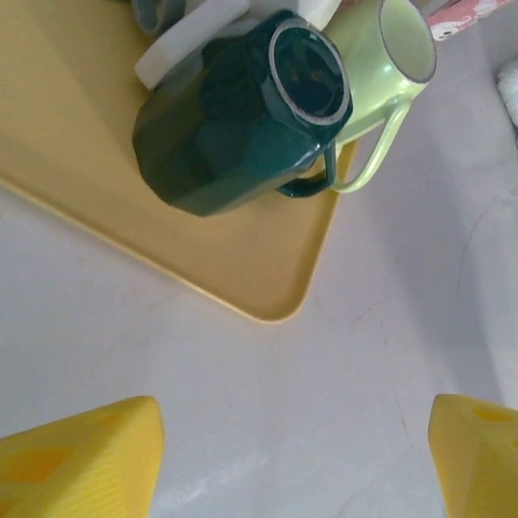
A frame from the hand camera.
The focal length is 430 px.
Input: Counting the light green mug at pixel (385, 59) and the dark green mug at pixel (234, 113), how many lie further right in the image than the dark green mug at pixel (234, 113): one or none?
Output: one
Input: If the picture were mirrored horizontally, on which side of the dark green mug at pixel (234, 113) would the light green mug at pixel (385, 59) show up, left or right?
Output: left
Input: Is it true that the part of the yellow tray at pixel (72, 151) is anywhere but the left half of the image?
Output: no
